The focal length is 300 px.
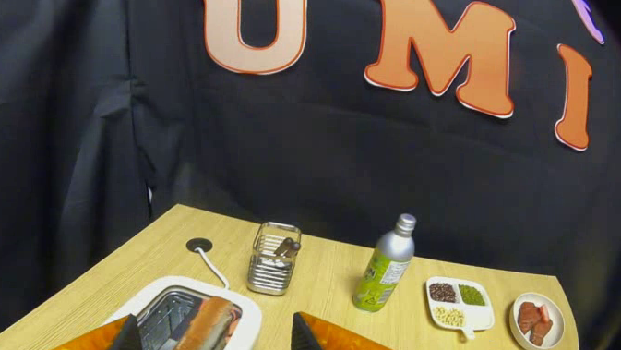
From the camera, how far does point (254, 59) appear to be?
720mm

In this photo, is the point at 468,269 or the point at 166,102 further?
the point at 166,102

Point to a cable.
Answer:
[211,266]

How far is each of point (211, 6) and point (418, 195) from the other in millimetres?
775

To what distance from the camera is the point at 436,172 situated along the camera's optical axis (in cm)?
68.7

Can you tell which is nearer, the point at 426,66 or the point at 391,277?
the point at 391,277

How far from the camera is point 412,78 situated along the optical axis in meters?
0.626

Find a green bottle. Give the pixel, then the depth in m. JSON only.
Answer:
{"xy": [384, 266], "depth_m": 0.442}

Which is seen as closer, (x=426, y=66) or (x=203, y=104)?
(x=426, y=66)

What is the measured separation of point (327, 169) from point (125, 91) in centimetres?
65.2

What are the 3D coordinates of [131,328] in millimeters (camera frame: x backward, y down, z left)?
(-104, 82, 77)

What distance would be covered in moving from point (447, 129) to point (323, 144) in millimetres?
311

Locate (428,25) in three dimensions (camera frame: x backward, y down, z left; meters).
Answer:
(-0.563, -0.377, -0.297)

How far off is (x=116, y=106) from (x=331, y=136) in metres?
0.631

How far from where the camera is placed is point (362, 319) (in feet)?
1.497

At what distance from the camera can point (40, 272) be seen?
1.725ft

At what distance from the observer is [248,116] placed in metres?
0.788

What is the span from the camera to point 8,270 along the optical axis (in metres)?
0.420

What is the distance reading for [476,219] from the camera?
68.9cm
